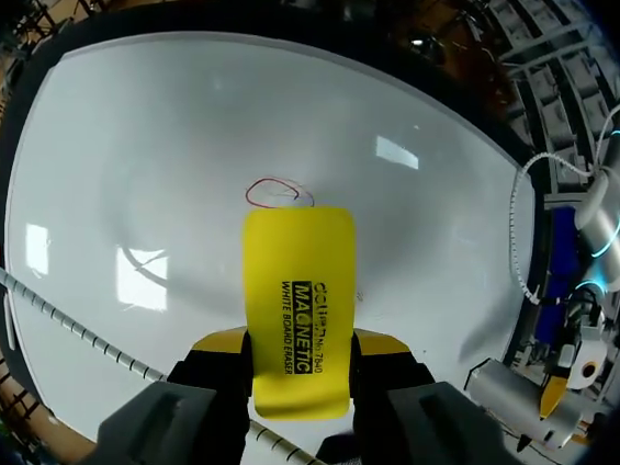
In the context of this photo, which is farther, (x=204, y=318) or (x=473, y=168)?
(x=473, y=168)

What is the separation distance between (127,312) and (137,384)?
88 millimetres

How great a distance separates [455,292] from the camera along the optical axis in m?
0.240

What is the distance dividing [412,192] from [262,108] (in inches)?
6.43

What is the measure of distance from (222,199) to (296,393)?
0.146m

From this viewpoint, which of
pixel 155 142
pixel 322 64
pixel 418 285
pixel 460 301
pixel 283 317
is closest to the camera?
pixel 283 317

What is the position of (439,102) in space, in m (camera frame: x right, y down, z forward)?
(0.167, -0.165, 0.228)

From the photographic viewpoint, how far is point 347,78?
0.640ft

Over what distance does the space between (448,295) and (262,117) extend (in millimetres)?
276

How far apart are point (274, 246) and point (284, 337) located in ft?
0.122

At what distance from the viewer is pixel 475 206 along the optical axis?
245 mm

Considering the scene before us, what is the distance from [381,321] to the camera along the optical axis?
0.212 meters

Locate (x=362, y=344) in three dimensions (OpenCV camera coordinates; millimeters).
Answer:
(21, 45, 83)

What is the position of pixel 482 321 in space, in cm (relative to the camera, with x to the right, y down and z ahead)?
(26.6, 13.7, 26.3)

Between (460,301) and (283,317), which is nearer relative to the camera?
(283,317)

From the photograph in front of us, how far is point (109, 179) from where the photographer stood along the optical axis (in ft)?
0.471

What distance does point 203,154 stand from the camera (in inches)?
6.56

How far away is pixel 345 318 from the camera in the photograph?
88 mm

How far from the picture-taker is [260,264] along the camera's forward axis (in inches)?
3.51

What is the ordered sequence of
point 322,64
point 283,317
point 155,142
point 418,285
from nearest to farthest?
1. point 283,317
2. point 155,142
3. point 322,64
4. point 418,285

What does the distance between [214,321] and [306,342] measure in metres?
0.121

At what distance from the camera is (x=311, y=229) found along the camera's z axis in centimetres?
9.2

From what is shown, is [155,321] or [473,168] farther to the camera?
[473,168]
